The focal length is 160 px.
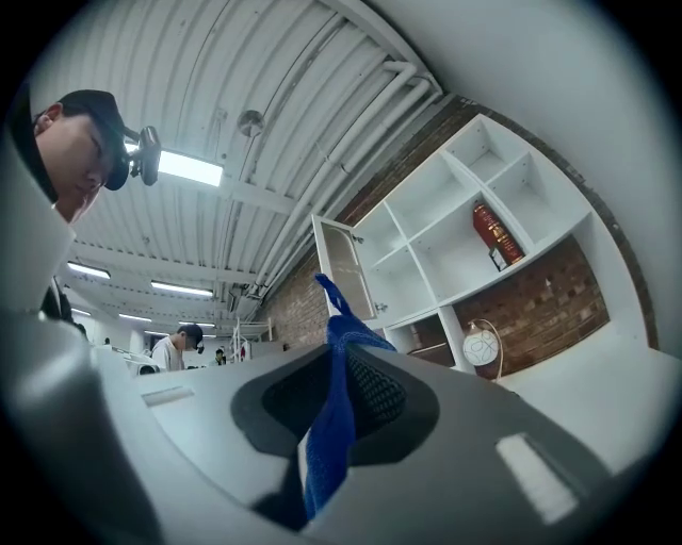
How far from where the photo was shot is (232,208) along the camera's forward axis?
5.506 ft

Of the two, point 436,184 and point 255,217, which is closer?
point 436,184

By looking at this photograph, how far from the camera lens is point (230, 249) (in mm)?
2275

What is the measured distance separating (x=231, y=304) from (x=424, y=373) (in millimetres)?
4240

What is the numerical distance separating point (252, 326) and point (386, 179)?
3.093 meters

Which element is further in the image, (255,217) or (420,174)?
(255,217)

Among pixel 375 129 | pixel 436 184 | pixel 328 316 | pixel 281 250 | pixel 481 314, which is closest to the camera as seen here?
pixel 481 314

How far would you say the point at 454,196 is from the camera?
30.15 inches

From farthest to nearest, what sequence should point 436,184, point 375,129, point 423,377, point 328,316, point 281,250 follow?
point 281,250, point 328,316, point 375,129, point 436,184, point 423,377

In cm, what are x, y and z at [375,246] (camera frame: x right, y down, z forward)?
(23.0, -15.8, 110.8)

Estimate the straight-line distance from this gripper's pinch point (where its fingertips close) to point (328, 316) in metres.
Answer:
1.571

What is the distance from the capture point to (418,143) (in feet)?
3.410

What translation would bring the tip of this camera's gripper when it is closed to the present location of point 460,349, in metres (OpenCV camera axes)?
(0.493, 0.280, 0.431)

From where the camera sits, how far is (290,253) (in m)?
2.121

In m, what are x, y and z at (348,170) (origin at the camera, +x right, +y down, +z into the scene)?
(0.055, -0.841, 1.257)

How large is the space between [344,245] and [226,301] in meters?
4.168

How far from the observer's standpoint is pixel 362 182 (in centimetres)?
145.0

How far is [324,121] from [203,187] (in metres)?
1.296

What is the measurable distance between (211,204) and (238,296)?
2205mm

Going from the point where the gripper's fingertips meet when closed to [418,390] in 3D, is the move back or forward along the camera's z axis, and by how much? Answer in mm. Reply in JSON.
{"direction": "back", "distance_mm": 54}

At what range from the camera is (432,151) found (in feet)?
3.082

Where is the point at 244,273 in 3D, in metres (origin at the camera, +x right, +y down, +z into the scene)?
(-1.911, 0.078, 2.871)

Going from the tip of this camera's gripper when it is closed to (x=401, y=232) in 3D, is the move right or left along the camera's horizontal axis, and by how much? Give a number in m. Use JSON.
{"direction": "right", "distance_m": 0.295}

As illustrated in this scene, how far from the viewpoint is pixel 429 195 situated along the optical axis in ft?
2.838

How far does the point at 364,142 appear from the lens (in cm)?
106.8

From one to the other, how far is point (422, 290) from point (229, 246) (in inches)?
103.81
